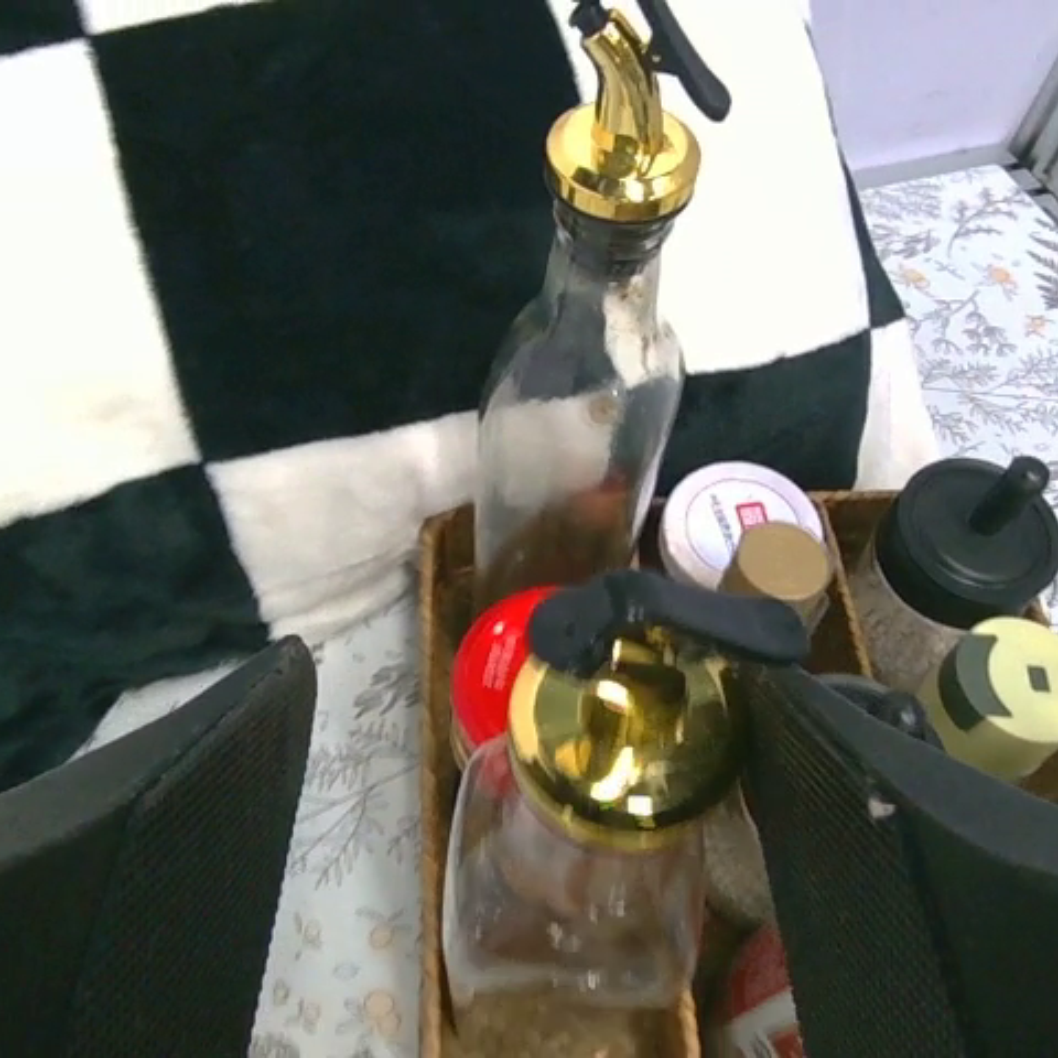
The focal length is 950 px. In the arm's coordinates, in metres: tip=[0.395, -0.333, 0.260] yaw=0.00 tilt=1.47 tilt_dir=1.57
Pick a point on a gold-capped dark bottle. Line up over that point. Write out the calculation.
Gold-capped dark bottle: at (580, 402)
Spot straight below the gripper: (483, 966)
Offset right in the image ≈ 0.017 m
Offset up in the image ≈ 0.109 m
Image right, in the arm's axes = (cos(yaw), sin(yaw)) = (cos(0.00), sin(0.00)) = (1.000, 0.000)
Image up, in the arm's axes = (-sin(yaw), cos(yaw)) = (0.000, 1.000)
Move = offset right * image right + offset up * image up = 0.017 * (1.000, 0.000) + 0.109 * (0.000, 1.000) = (0.017, 0.109) m
Target = tip + move = (0.395, -0.333) + (0.017, 0.109) = (0.412, -0.224) m
Distance to move = sqrt(0.017^2 + 0.109^2) = 0.110 m
Lined up before the move (within 0.02 m)? 0.110 >= 0.02, so no
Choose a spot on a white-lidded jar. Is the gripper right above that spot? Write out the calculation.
White-lidded jar: at (728, 497)
Spot straight below the gripper: (483, 966)
Offset right in the image ≈ 0.085 m
Offset up in the image ≈ 0.149 m
Image right, in the arm's axes = (cos(yaw), sin(yaw)) = (cos(0.00), sin(0.00)) = (1.000, 0.000)
Image up, in the arm's axes = (-sin(yaw), cos(yaw)) = (0.000, 1.000)
Move = offset right * image right + offset up * image up = 0.085 * (1.000, 0.000) + 0.149 * (0.000, 1.000) = (0.085, 0.149) m
Target = tip + move = (0.395, -0.333) + (0.085, 0.149) = (0.480, -0.184) m
Distance to move = sqrt(0.085^2 + 0.149^2) = 0.172 m
Lined up (within 0.02 m)? 0.172 >= 0.02, so no
